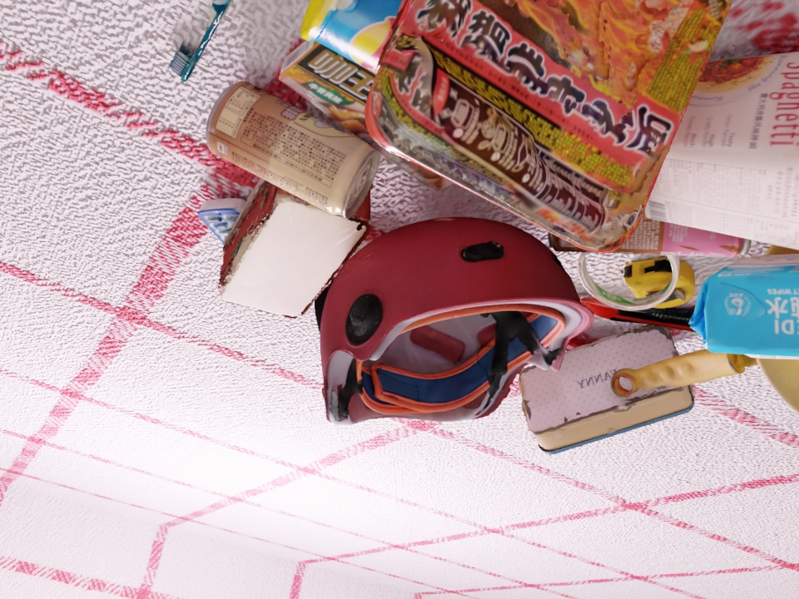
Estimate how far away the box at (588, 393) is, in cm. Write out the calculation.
Endpoints: (521, 401), (678, 353)
Real size ≈ 16.9 cm
Size in pixels = sqrt((678 - 521)^2 + (401 - 353)^2) = 164 px
Focal length ≈ 760 px
Distance from the camera = focal length * real size / size in pixels = 760 * 16.9 / 164 = 78.3 cm
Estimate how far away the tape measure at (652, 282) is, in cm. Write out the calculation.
Endpoints: (624, 280), (695, 280)
Real size ≈ 6.4 cm
Size in pixels = 695 - 624 = 71 px
Distance from the camera = focal length * real size / size in pixels = 760 * 6.4 / 71 = 68.5 cm
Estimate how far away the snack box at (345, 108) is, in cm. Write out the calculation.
Endpoints: (280, 66), (446, 181)
Real size ≈ 14.4 cm
Size in pixels = sqrt((446 - 280)^2 + (181 - 66)^2) = 202 px
Distance from the camera = focal length * real size / size in pixels = 760 * 14.4 / 202 = 54.2 cm
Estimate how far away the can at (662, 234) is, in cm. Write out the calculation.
Endpoints: (548, 234), (750, 242)
Real size ≈ 15.4 cm
Size in pixels = sqrt((750 - 548)^2 + (242 - 234)^2) = 202 px
Distance from the camera = focal length * real size / size in pixels = 760 * 15.4 / 202 = 57.9 cm
